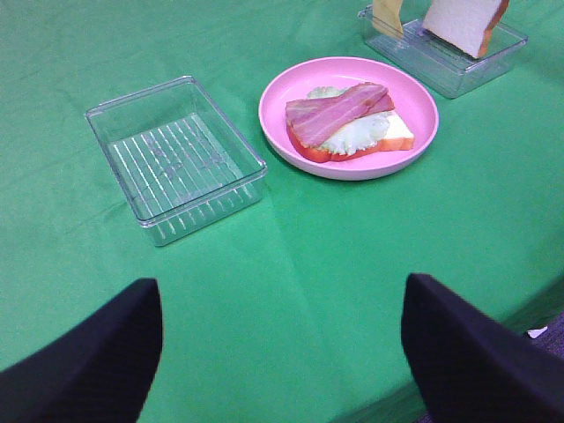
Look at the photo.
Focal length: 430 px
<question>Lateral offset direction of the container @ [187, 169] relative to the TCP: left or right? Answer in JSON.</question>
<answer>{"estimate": "left"}</answer>
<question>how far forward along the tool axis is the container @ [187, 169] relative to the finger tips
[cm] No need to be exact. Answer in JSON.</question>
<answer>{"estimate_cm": 37}</answer>
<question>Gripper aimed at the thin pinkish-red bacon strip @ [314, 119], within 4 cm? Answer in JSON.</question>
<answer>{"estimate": false}</answer>
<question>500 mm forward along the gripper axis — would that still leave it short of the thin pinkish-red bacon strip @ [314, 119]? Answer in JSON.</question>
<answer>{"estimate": false}</answer>
